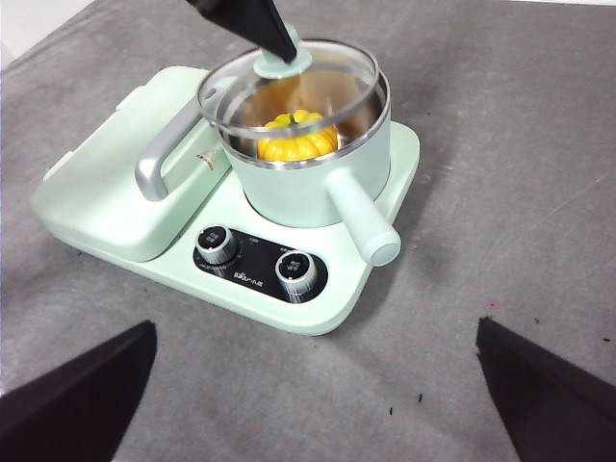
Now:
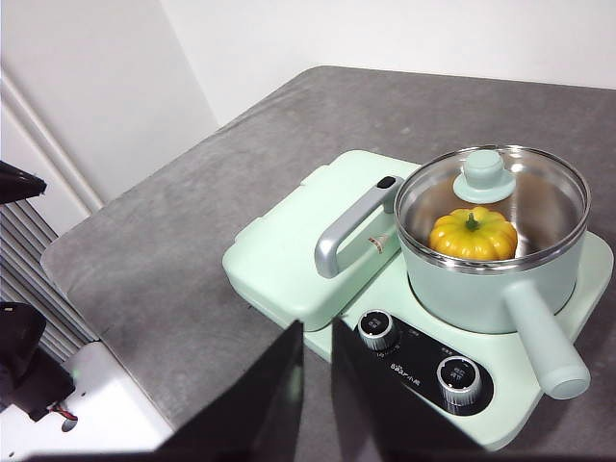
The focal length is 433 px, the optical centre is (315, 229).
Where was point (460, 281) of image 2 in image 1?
[287, 180]
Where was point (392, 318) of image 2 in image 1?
[230, 230]
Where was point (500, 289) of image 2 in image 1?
[322, 180]
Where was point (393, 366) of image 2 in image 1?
[236, 274]
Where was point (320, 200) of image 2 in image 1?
[140, 123]
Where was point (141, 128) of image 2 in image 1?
out of view
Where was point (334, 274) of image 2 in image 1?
[163, 196]
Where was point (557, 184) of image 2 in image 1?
[363, 75]
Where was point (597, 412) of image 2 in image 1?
[417, 277]
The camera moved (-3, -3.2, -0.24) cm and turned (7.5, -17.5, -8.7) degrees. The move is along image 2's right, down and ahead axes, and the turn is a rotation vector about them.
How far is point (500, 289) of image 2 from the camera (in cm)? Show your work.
Same point in image 1: (322, 180)
Lens distortion: small
With the camera's turn undone = (322, 180) rotated by (-7.5, 17.5, 8.7) degrees = (462, 248)
Parallax in y = 248 - 289 = -41 px
Pixels from centre = 248 - 229 = 19 px
Depth = (focal length × move down - pixels from centre × move ahead) / parallax = (433 × (-3.2) - 19 × (-0.24)) / (-41) = (-1385.6 - (-4.56)) / (-41) = -1381.04 / (-41) = 33.7 cm
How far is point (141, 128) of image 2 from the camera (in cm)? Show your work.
Same point in image 1: out of view, so can't triangulate
Depth by eye ≈ 147.8 cm
